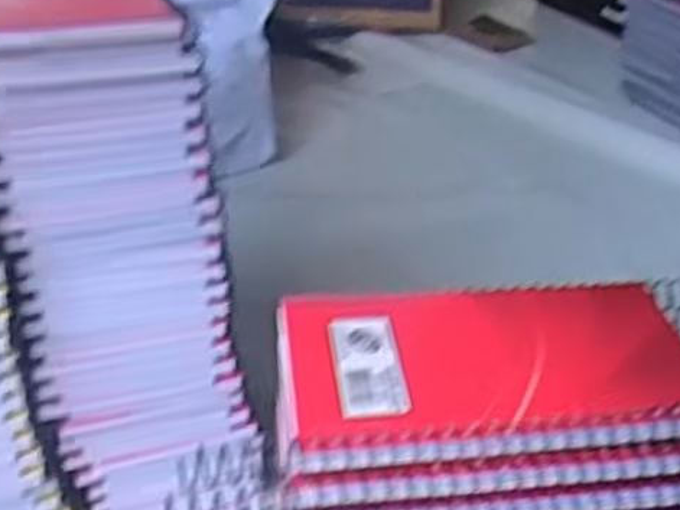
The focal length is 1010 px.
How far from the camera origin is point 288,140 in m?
1.02

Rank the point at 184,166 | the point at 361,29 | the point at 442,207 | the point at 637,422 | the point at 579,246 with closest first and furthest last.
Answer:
the point at 637,422 < the point at 184,166 < the point at 579,246 < the point at 442,207 < the point at 361,29

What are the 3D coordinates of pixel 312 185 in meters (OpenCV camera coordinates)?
(-0.024, -0.065, 0.964)

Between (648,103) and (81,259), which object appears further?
(648,103)

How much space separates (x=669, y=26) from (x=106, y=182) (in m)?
0.73

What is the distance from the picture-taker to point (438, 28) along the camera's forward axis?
126.7 cm

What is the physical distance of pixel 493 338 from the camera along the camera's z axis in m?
0.33

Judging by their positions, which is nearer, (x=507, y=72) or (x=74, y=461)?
(x=74, y=461)

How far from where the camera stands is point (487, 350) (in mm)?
321

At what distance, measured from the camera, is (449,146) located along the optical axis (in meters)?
1.06

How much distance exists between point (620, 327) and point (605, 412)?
0.156ft

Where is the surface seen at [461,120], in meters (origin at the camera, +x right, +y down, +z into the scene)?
(0.133, -0.147, 1.100)

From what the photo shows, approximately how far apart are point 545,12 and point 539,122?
0.36 m

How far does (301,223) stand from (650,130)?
41.1cm

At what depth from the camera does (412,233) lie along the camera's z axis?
2.947 feet

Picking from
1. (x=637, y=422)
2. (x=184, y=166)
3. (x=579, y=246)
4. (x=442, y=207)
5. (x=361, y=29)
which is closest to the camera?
(x=637, y=422)

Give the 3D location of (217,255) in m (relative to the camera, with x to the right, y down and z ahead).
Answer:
(-0.055, 0.000, 0.479)

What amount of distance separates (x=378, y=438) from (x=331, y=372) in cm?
3.6

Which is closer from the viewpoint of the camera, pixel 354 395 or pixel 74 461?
pixel 354 395

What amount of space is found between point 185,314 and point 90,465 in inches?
3.65

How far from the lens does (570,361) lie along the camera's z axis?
31.4cm

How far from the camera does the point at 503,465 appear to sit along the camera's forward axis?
29.0 cm

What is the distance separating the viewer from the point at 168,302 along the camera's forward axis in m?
0.49
